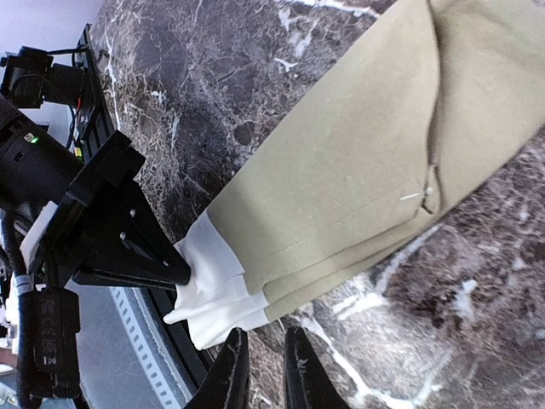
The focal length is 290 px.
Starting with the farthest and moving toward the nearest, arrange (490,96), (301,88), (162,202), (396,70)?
(162,202), (301,88), (396,70), (490,96)

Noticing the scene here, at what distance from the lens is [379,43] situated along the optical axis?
0.392 feet

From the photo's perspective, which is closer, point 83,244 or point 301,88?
point 83,244

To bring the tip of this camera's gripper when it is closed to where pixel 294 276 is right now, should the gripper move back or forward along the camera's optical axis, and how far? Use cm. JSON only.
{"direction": "forward", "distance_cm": 5.9}

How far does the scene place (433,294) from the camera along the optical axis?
4.47 inches

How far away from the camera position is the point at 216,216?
0.19 m

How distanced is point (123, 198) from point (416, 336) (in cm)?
18.0

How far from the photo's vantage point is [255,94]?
6.95 inches

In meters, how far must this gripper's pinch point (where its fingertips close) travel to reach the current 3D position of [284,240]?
0.07

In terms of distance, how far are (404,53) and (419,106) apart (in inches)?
1.07

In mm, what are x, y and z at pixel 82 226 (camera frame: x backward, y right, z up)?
(-140, -101, -12)

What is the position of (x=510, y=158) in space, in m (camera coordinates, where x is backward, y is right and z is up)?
(-0.090, 0.102, 0.019)

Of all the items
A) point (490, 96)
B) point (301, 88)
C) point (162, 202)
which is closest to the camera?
point (490, 96)

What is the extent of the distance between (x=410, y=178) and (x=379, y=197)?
17mm

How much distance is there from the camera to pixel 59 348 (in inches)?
3.64

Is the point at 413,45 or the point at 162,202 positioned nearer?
the point at 413,45

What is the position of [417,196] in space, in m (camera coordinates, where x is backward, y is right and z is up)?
(-0.115, 0.066, 0.004)

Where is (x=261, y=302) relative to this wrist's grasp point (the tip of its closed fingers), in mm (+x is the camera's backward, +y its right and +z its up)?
(-71, -2, -6)

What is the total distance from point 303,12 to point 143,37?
21.6 centimetres

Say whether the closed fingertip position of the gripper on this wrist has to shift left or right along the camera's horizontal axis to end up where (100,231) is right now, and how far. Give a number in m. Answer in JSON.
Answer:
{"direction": "left", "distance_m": 0.090}

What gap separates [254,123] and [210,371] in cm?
14.5

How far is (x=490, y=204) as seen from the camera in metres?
0.10

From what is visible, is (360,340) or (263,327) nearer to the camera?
(360,340)

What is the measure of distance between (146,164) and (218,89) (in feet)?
0.34

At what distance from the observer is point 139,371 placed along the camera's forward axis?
0.27m

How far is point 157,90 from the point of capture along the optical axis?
24.8 cm

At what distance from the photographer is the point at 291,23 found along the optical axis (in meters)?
0.16
